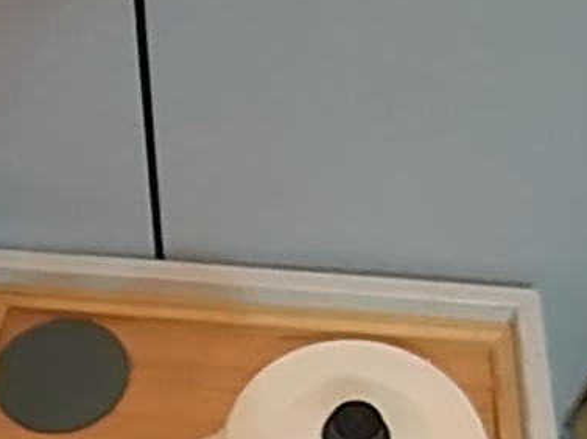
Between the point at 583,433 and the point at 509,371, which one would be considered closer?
the point at 509,371

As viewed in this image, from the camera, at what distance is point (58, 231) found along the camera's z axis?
66.8cm

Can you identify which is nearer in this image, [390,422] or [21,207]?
[390,422]

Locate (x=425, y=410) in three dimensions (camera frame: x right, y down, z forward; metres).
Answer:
(0.076, 0.111, 0.615)

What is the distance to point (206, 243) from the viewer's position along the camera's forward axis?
676 millimetres

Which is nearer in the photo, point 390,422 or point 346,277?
point 390,422

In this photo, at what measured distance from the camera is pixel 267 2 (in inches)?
23.87

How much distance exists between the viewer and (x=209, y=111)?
639 mm

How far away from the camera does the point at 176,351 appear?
2.152 ft

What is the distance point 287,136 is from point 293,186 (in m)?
0.036

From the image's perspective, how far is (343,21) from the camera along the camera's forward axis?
0.627 m

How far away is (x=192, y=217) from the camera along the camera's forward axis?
0.668 m

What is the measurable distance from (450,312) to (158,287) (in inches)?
7.30

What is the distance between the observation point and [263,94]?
25.30 inches

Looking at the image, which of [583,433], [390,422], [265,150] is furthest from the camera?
[583,433]

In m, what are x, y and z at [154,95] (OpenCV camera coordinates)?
(-0.083, -0.074, 0.617)

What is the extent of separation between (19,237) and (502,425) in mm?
323

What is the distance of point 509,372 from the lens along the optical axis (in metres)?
0.636

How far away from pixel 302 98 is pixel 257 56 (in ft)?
0.139

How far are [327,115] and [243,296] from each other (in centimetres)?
12.7

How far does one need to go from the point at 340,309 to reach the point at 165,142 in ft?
0.496

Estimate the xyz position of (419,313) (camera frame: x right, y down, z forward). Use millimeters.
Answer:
(78, 59, 658)

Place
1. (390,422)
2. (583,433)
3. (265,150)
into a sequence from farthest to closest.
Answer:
(583,433)
(265,150)
(390,422)
